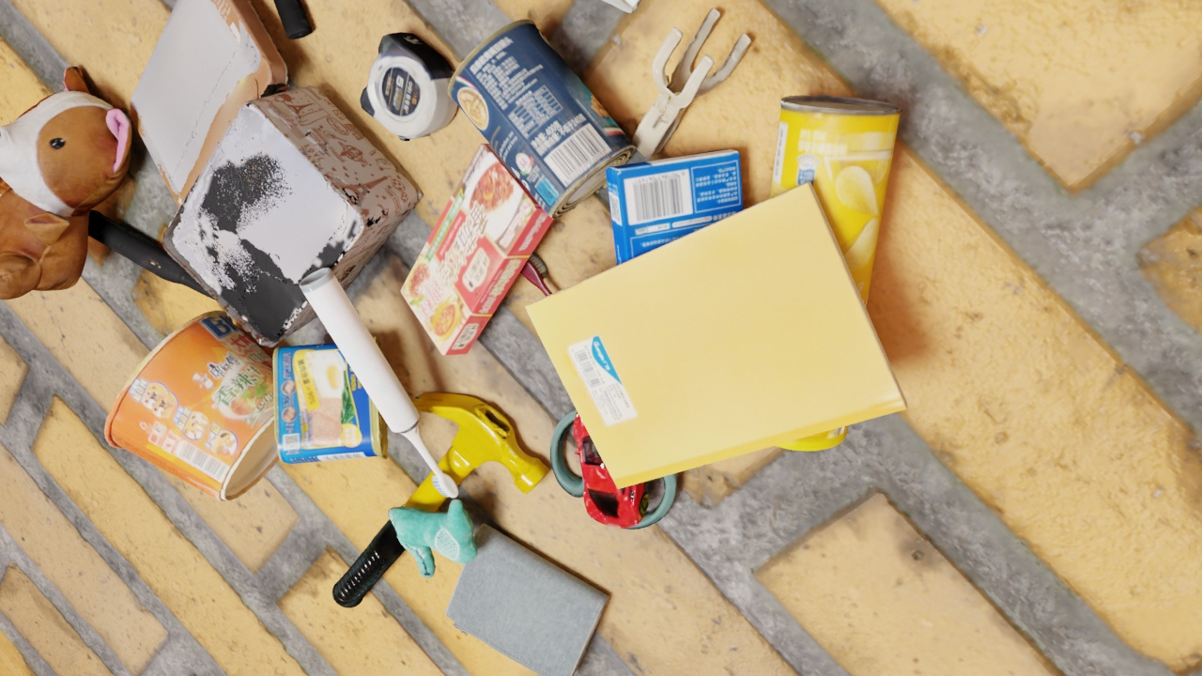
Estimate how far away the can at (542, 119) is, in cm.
57.8
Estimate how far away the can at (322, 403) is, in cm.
72.0
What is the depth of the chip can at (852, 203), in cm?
53.7
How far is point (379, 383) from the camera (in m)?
0.669
